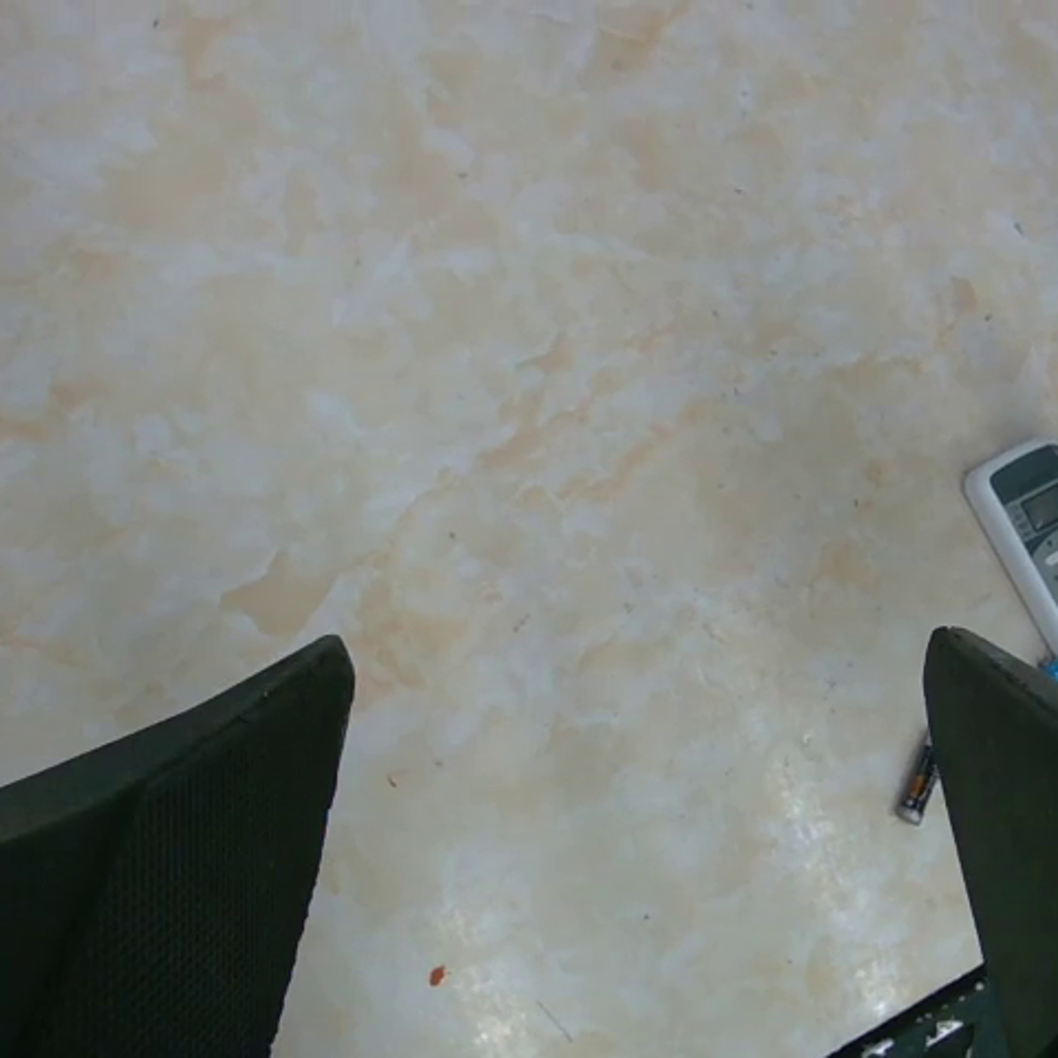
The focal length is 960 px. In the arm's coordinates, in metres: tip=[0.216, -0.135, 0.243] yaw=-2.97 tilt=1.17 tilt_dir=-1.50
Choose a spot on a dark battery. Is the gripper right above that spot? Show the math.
Dark battery: pixel (911, 792)
Where the gripper would land: (498, 749)
Error right in the picture ≈ 0.173 m
Error up in the picture ≈ -0.015 m
Picture right, in the arm's axes = (cos(yaw), sin(yaw)) = (cos(-2.97), sin(-2.97)) = (-0.985, -0.171)
Picture up, in the arm's axes = (-sin(yaw), cos(yaw)) = (0.171, -0.985)
Move = error right × picture right + error up × picture up = 0.173 × (-0.985, -0.171) + (-0.015) × (0.171, -0.985) = (-0.173, -0.015) m
Goal = tip + move = (0.216, -0.135) + (-0.173, -0.015) = (0.043, -0.150) m
Distance to move = √((-0.173)² + (-0.015)²) = 0.174 m
Lined up (within 0.02 m)? 0.174 ≥ 0.02, so no
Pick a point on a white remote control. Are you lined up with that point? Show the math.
White remote control: pixel (1034, 508)
Where the gripper would land: (498, 749)
Error right in the picture ≈ 0.236 m
Error up in the picture ≈ 0.110 m
Picture right, in the arm's axes = (cos(yaw), sin(yaw)) = (cos(-2.97), sin(-2.97)) = (-0.985, -0.171)
Picture up, in the arm's axes = (-sin(yaw), cos(yaw)) = (0.171, -0.985)
Move = error right × picture right + error up × picture up = 0.236 × (-0.985, -0.171) + 0.110 × (0.171, -0.985) = (-0.214, -0.149) m
Goal = tip + move = (0.216, -0.135) + (-0.214, -0.149) = (0.002, -0.284) m
Distance to move = √((-0.214)² + (-0.149)²) = 0.261 m
Lined up (within 0.02 m)? 0.261 ≥ 0.02, so no
